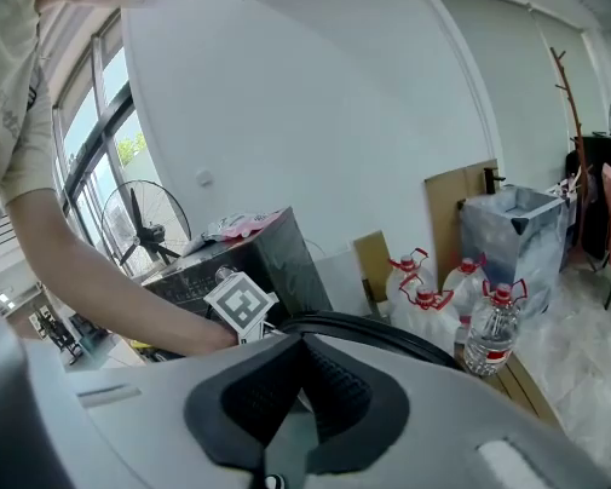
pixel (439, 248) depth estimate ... 106.8 cm.
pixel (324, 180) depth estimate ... 103.9 cm.
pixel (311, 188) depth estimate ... 106.4 cm.
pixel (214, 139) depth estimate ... 100.9 cm.
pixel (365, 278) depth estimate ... 117.0 cm.
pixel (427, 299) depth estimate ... 57.6 cm.
